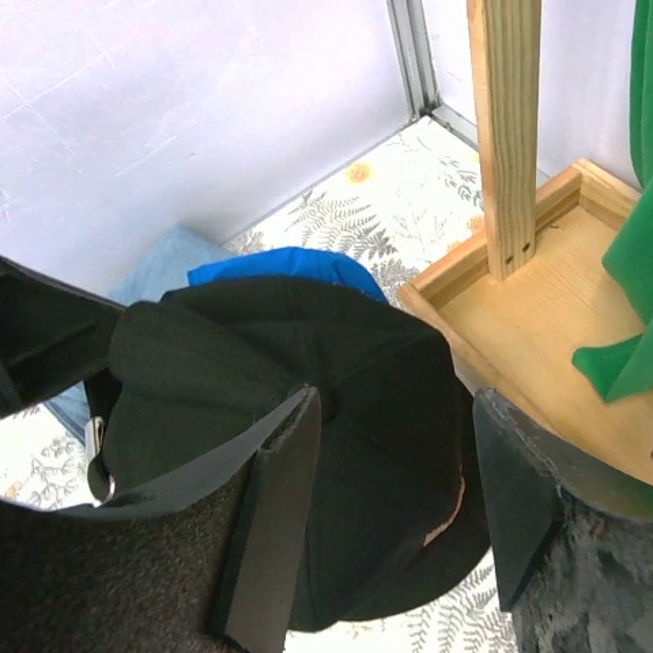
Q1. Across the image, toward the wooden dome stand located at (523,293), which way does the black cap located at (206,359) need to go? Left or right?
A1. right

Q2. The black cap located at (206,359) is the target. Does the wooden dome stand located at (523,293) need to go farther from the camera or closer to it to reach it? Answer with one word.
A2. closer

